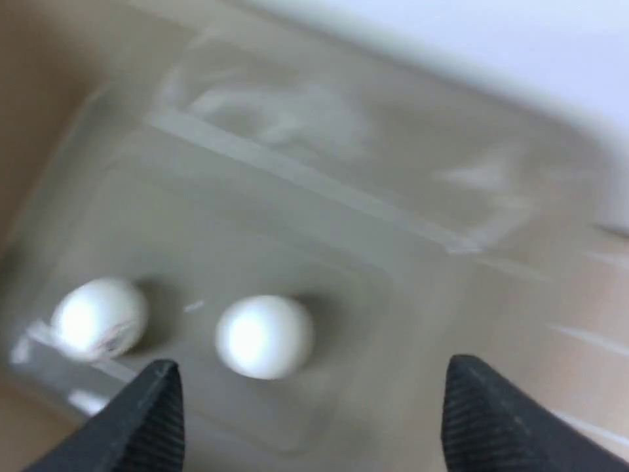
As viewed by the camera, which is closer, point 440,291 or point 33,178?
point 440,291

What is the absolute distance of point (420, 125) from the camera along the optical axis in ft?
0.911

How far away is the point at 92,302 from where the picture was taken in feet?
0.916

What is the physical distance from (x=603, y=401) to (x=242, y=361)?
0.163 m

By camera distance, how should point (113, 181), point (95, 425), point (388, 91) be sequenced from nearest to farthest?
point (95, 425) → point (388, 91) → point (113, 181)

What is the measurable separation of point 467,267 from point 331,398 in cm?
9.1

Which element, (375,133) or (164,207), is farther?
(164,207)

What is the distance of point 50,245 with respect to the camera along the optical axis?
318mm

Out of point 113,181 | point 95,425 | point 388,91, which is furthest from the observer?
point 113,181

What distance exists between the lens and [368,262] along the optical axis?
11.60 inches

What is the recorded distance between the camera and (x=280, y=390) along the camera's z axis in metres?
0.291

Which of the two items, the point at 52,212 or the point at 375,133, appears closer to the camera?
the point at 375,133

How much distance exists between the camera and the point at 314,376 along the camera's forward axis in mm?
289

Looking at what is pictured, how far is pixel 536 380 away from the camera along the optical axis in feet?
0.911

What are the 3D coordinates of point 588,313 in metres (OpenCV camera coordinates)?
(0.126, 0.036, 0.279)

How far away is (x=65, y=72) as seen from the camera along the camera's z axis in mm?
310

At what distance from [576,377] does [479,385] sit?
0.203m

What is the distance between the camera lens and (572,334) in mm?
279

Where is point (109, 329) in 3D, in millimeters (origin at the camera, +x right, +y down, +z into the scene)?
(-97, 44, 279)

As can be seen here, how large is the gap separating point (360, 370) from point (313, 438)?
40 millimetres

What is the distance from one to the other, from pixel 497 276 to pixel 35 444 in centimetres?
22.3

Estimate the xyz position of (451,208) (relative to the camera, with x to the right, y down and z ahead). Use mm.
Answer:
(66, -13, 293)
